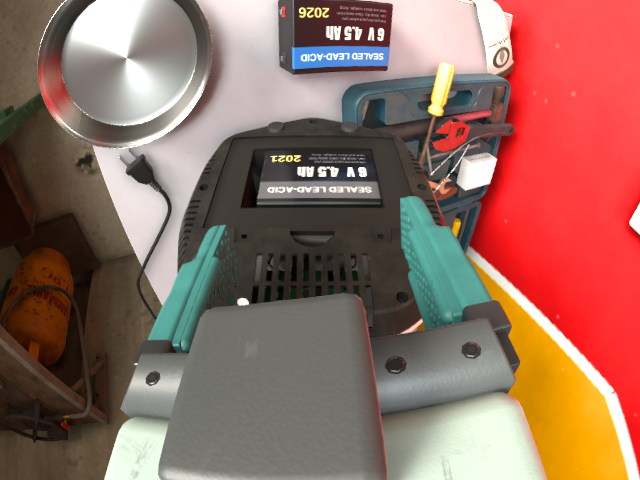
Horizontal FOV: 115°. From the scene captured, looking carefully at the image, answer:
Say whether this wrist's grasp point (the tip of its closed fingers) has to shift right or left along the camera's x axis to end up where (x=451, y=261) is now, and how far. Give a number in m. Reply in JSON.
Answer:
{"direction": "right", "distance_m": 0.047}

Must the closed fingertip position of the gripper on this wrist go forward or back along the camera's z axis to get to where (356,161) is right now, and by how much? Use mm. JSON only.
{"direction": "forward", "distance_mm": 113}

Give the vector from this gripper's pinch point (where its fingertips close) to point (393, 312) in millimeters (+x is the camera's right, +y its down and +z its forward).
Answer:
(45, 45, 22)

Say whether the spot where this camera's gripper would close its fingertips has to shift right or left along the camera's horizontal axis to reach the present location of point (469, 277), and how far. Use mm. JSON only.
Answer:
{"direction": "right", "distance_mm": 50}

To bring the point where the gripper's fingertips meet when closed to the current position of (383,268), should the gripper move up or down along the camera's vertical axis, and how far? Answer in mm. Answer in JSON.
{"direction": "down", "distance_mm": 21}

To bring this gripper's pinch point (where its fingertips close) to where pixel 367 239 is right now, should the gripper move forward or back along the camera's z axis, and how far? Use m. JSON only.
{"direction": "forward", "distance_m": 0.053}

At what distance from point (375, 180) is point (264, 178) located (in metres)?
0.091

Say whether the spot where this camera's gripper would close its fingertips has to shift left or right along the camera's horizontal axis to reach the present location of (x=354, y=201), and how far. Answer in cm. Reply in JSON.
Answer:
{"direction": "right", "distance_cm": 2.8}

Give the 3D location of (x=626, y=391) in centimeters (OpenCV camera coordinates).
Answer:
(45.6, 22.6, 27.6)

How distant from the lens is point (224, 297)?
0.135 meters

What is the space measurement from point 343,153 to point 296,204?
0.075 metres

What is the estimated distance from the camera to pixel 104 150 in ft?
0.845

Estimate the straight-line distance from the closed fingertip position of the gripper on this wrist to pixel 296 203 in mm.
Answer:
86

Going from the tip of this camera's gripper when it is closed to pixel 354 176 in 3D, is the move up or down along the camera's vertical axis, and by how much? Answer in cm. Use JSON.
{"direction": "up", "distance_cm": 5.0}

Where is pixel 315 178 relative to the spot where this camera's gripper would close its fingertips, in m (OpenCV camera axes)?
(-0.002, -0.047, 0.098)

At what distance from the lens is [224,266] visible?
14.1 centimetres

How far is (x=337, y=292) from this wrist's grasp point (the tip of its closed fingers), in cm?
4.6

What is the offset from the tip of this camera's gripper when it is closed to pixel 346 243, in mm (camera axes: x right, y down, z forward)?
(19, 5, 51)

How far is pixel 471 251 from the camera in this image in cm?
59.4

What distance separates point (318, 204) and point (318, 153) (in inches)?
2.47
